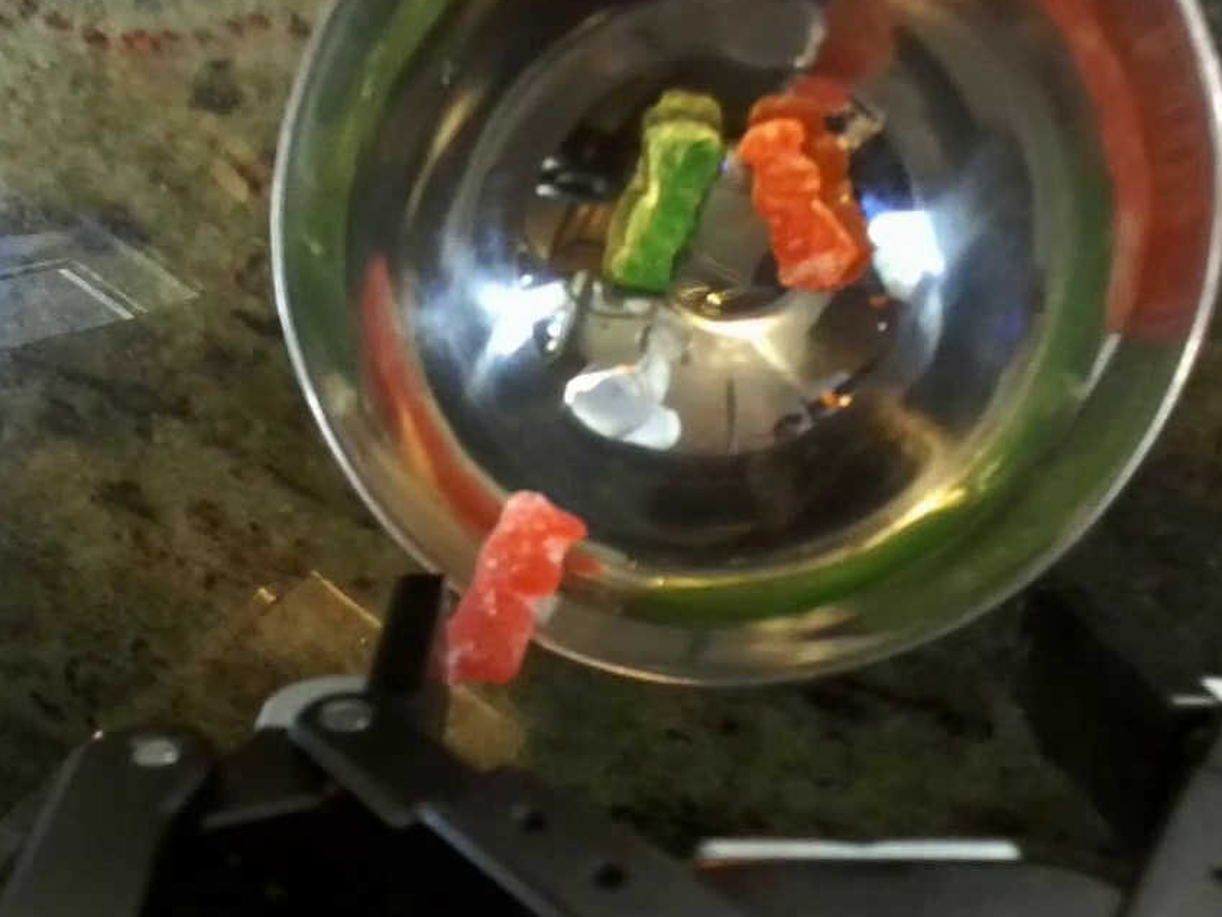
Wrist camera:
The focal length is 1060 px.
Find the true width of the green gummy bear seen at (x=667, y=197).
13 mm

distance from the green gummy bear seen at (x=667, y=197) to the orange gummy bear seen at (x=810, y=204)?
24 mm

